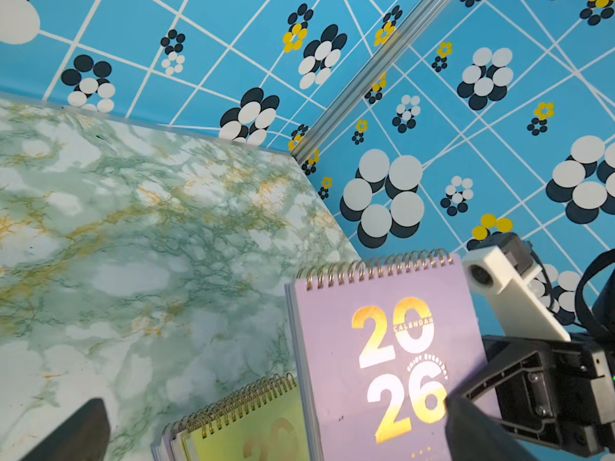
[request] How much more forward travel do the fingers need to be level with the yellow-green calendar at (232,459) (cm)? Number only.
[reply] 10.7
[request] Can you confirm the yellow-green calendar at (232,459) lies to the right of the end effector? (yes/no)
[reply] No
